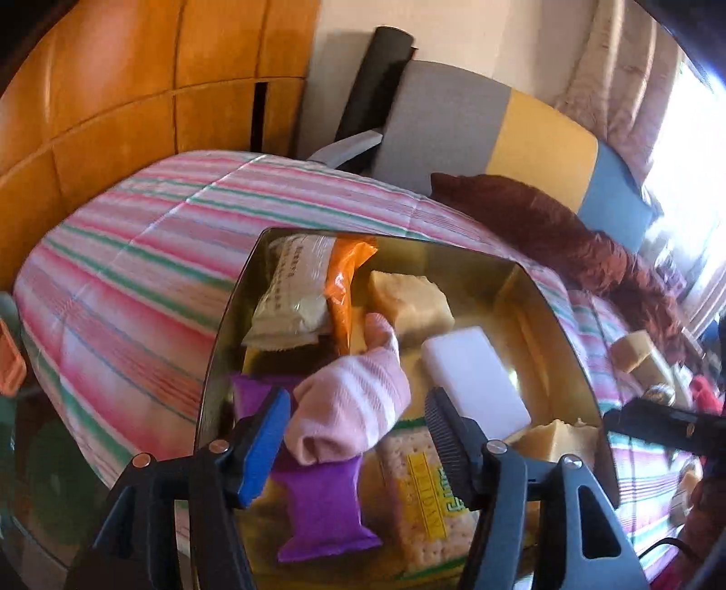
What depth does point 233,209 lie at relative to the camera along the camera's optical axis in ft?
1.102

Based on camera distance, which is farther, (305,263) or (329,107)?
(329,107)

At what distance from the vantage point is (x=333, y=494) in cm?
12.4

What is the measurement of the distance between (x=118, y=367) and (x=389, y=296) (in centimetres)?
23.7

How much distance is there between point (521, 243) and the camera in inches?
15.24

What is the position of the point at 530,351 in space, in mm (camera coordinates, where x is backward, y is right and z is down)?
(-249, 182, 35)

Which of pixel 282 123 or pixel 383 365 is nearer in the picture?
pixel 383 365

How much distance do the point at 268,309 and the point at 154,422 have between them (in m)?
0.120

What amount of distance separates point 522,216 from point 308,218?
1.105 feet

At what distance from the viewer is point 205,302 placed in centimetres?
22.7

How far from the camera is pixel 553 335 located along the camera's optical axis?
219 millimetres

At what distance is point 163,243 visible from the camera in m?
0.270

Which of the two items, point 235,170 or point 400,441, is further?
point 235,170

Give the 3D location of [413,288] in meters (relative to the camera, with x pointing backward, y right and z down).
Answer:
(-0.234, 0.048, -0.025)

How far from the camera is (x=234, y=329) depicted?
17.5 centimetres

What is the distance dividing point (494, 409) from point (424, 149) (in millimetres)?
918

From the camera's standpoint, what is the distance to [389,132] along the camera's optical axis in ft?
2.694

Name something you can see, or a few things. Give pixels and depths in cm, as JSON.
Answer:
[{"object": "gold tin", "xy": [227, 326], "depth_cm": 16.3}, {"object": "white sponge block", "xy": [473, 381], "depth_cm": 19.1}, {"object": "purple packet", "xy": [325, 508], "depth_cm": 11.9}, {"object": "pink sock", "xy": [351, 404], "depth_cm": 13.9}]
